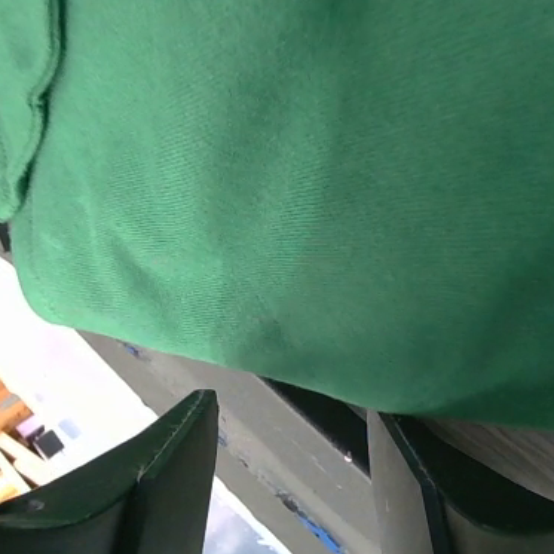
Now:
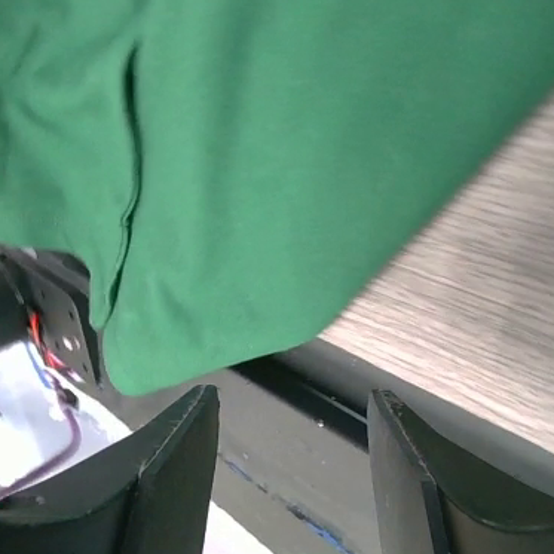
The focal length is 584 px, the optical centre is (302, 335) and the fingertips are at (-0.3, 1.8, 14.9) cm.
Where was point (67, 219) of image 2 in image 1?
out of view
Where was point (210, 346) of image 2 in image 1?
[193, 344]
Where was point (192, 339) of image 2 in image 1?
[164, 324]
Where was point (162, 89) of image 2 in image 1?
out of view
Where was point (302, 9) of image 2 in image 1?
out of view
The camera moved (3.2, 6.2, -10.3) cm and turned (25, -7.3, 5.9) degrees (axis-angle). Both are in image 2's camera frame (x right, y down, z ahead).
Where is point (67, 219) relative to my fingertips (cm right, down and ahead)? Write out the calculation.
In image 1: out of view, so can't triangulate
Estimated depth ~ 30.3 cm
Right of the camera = (x - centre x) * depth / focal length = (67 - 302) * 30.3 / 584 = -12.2 cm
Down from the camera = (y - centre y) * depth / focal length = (219 - 335) * 30.3 / 584 = -6.0 cm
Offset = (right, down, depth) - fingertips = (-12.2, -6.0, 30.3) - (-0.3, 1.8, 14.9) = (-11.9, -7.8, 15.4) cm
Would the fingertips close on that exact spot? no
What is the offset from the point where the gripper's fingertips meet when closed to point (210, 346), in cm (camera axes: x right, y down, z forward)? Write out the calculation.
In image 1: (193, 344)
Lens distortion: small
Without the rotation = (193, 344) rotated by (-25, 7.3, -5.9) degrees = (278, 625)
Shift in y = 625 - 346 = 279 px
Pixels from centre = 625 - 335 = 290 px
Depth = (focal length * move down - pixels from centre * move ahead) / shift = (584 * 6.2 - 290 * (-10.3)) / 279 = (3620.8 - (-2987)) / 279 = 6607.8 / 279 = 23.7 cm
Right of the camera = (x - centre x) * depth / focal length = (210 - 302) * 23.7 / 584 = -3.7 cm
Down from the camera = (y - centre y) * depth / focal length = (346 - 335) * 23.7 / 584 = 0.4 cm
Offset = (right, down, depth) - fingertips = (-3.7, 0.4, 23.7) - (-0.3, 1.8, 14.9) = (-3.4, -1.4, 8.8) cm
Would the fingertips close on that exact spot? no
